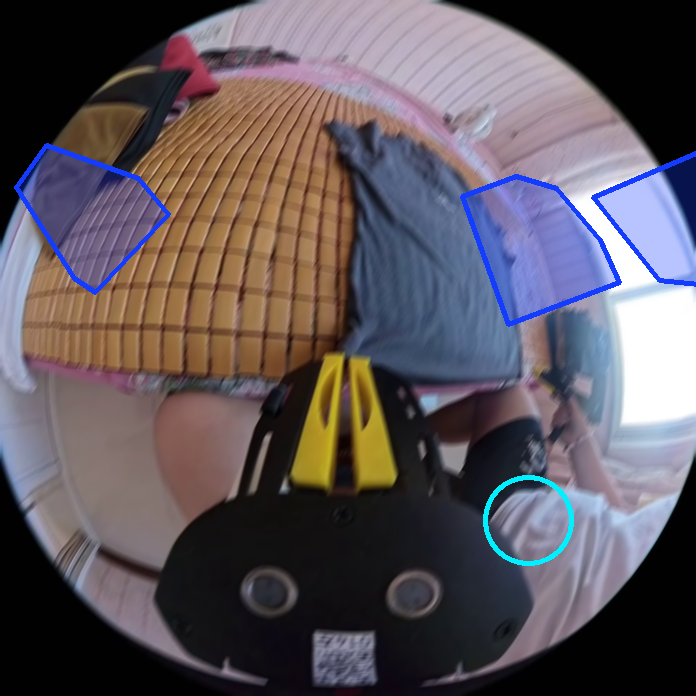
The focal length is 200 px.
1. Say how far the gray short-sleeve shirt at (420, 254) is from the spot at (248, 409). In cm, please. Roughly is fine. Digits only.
28
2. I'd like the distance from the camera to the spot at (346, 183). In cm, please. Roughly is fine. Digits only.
22
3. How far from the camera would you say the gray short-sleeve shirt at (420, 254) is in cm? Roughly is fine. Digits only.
25
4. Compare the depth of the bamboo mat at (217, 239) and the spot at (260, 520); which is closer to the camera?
spot at (260, 520)
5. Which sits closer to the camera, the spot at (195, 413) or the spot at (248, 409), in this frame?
spot at (195, 413)
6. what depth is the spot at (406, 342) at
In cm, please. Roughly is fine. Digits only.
22
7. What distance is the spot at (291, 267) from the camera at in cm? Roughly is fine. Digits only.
18
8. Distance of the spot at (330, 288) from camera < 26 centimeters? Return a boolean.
True
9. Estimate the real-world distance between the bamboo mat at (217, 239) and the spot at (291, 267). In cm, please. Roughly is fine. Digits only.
8
